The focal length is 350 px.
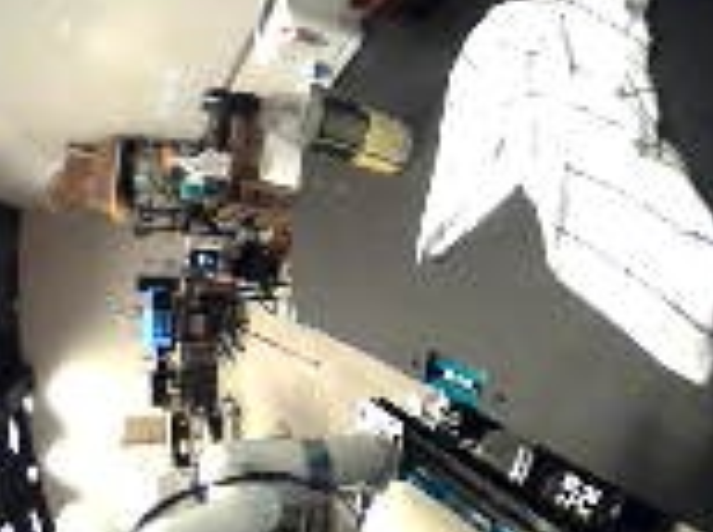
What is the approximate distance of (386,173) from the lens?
1.942 feet

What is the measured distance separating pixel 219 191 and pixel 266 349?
7.185ft

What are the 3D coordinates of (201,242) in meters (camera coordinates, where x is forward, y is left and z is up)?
(4.950, 2.244, 0.409)

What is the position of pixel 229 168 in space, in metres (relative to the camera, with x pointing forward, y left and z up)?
(1.463, 0.528, 0.432)

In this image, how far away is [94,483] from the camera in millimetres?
4197

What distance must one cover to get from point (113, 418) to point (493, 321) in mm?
6240

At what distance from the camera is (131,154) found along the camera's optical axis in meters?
2.079

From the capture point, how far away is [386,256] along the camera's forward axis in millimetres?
560

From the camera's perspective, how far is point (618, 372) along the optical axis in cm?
24.9

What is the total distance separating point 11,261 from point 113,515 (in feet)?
20.271

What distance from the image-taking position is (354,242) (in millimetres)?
651

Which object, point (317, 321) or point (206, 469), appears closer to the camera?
point (206, 469)

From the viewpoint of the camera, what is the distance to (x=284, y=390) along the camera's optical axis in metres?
2.878

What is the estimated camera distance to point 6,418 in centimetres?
327.7

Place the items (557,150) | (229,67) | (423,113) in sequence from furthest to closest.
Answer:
(229,67) > (423,113) > (557,150)

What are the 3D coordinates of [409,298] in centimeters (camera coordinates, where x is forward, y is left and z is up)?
(49.9, -7.5, -4.4)

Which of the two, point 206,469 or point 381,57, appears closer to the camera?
point 206,469

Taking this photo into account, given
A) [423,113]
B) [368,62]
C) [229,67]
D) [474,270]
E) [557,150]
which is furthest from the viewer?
[229,67]

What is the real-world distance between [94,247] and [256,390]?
11.867 ft

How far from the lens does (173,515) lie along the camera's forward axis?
1.112ft

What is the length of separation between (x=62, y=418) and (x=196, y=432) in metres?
2.573

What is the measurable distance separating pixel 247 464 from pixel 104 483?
647.7cm

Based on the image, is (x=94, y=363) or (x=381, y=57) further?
(x=94, y=363)
